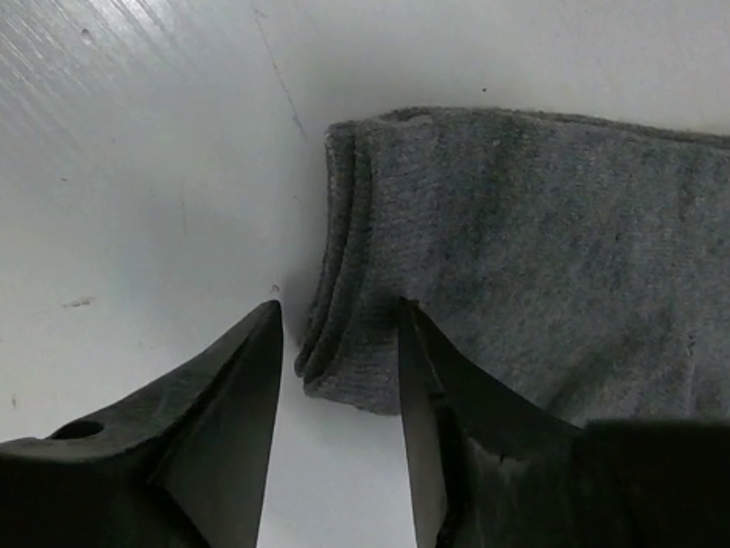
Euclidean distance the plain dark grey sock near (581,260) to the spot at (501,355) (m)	0.031
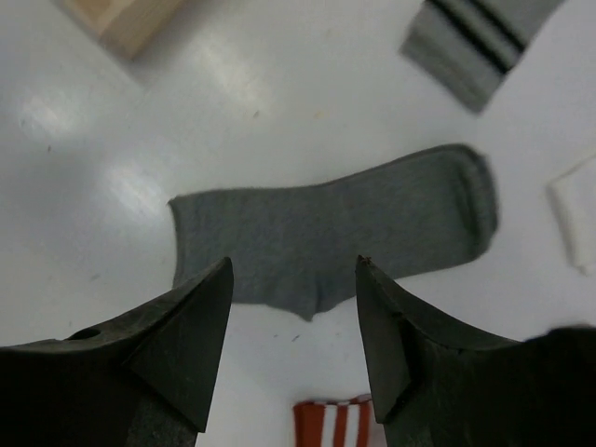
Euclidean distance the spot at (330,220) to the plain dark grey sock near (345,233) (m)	0.015
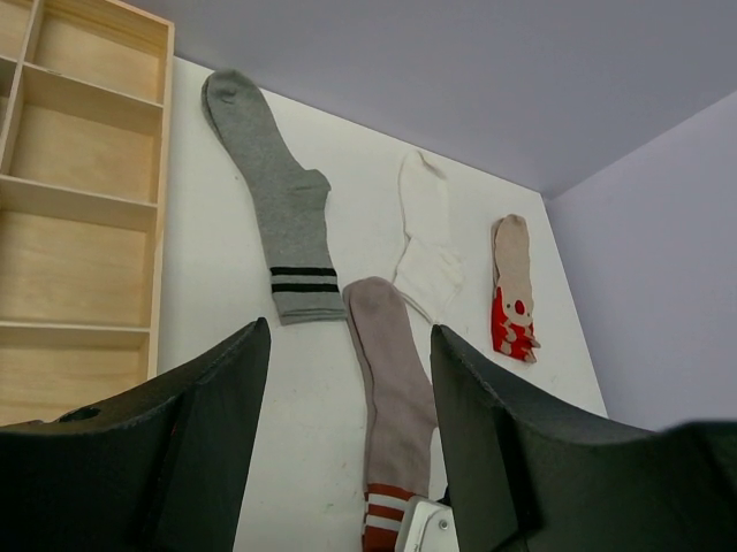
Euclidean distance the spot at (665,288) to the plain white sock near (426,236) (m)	0.407
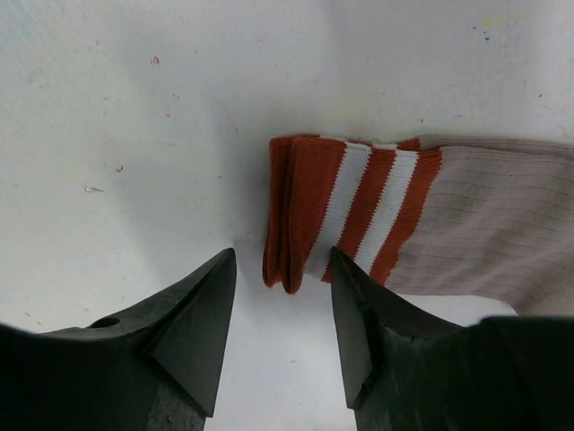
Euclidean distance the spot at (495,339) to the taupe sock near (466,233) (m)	0.140
